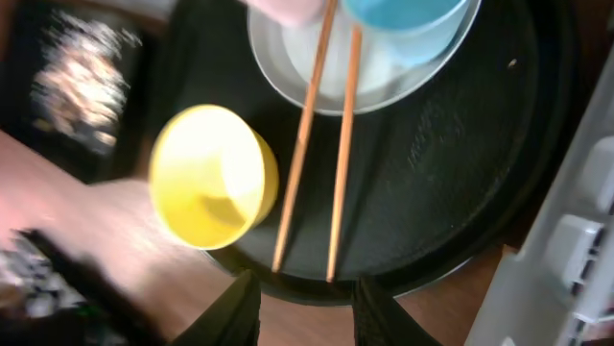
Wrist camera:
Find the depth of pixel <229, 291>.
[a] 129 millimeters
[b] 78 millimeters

b

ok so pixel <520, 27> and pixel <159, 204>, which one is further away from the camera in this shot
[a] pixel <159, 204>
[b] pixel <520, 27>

a

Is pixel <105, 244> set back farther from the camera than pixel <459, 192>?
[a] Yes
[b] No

a

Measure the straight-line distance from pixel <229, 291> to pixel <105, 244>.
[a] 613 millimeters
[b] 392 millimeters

b

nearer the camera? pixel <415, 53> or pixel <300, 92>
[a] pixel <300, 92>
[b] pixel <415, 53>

b

